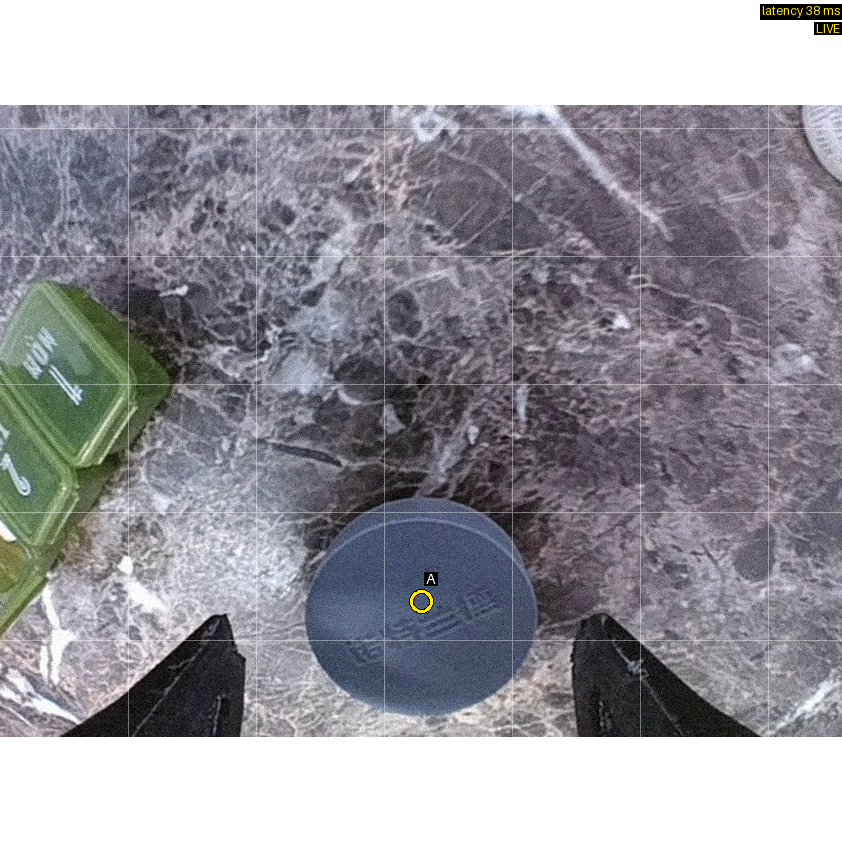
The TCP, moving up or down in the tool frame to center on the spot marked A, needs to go 3 mm up.
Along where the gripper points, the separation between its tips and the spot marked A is 10 mm.
